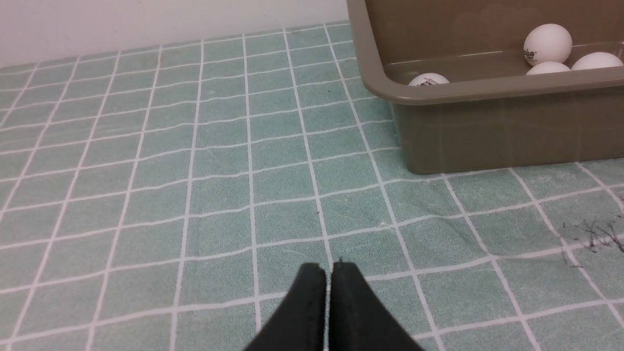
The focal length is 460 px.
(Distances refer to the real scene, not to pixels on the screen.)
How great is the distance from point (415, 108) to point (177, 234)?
179 millimetres

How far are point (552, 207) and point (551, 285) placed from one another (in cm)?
6.4

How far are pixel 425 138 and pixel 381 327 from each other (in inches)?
9.29

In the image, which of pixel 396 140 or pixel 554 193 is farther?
pixel 396 140

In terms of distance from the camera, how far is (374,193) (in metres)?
0.331

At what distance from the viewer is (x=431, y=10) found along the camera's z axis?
0.435m

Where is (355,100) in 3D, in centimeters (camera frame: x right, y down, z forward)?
(4.0, -6.9, 42.5)

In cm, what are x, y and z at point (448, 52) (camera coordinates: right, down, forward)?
(13.5, -12.1, 46.1)

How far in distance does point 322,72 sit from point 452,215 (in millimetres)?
224

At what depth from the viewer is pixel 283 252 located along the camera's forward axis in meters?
0.298

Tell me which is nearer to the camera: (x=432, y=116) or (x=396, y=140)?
(x=432, y=116)

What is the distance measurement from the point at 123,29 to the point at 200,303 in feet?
1.269

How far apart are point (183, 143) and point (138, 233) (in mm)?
102

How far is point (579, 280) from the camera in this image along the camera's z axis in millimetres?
263

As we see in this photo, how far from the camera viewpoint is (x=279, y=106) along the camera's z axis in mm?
431

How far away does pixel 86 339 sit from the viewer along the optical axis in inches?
10.41

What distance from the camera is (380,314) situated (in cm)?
8.8

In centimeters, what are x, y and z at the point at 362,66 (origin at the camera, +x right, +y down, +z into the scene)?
(3.2, -6.9, 29.2)

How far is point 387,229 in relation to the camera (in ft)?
0.997

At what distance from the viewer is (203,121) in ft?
1.389

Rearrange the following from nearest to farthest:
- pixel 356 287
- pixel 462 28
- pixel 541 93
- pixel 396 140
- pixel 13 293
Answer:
pixel 356 287, pixel 541 93, pixel 13 293, pixel 396 140, pixel 462 28

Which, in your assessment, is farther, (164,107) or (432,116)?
(164,107)

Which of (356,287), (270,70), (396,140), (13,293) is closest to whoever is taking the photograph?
(356,287)
